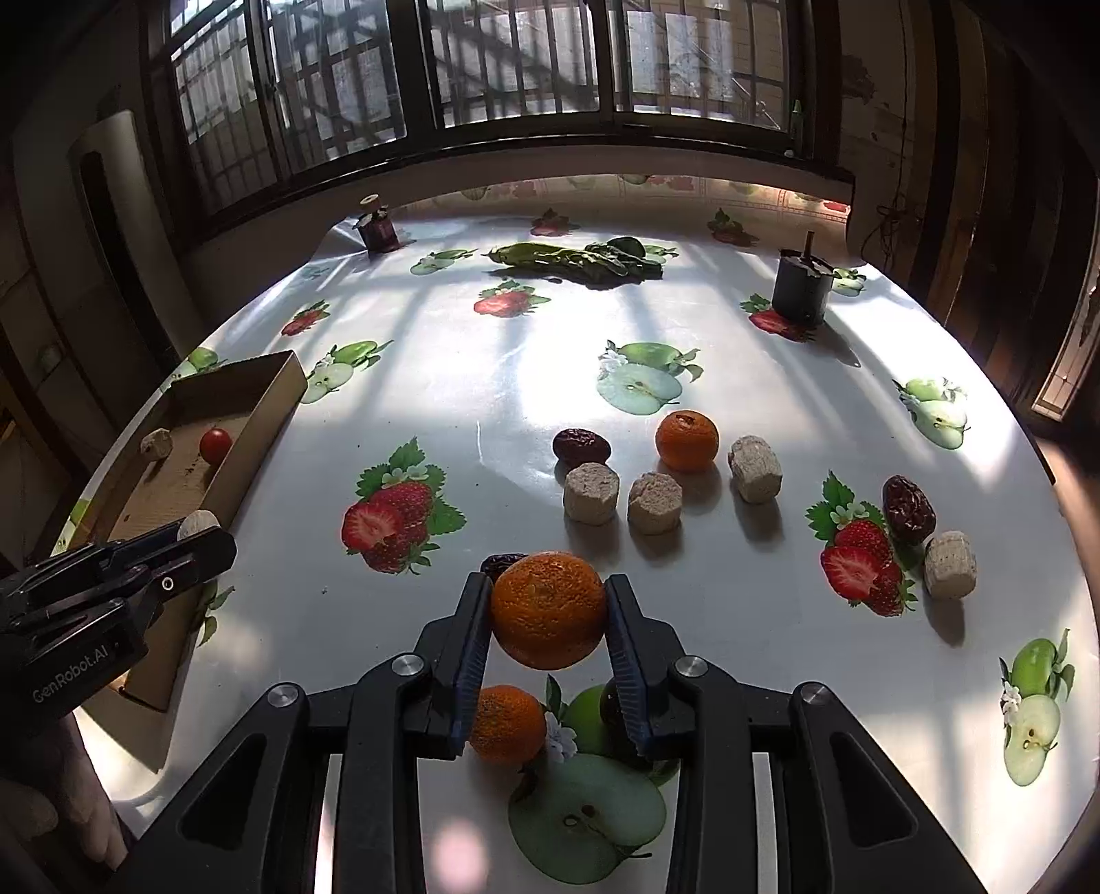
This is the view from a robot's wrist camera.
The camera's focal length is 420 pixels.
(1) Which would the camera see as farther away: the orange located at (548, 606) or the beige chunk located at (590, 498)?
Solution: The beige chunk
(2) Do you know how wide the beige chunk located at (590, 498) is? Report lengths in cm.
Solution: About 2.5 centimetres
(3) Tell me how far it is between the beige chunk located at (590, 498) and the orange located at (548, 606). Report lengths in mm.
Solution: About 97 millimetres
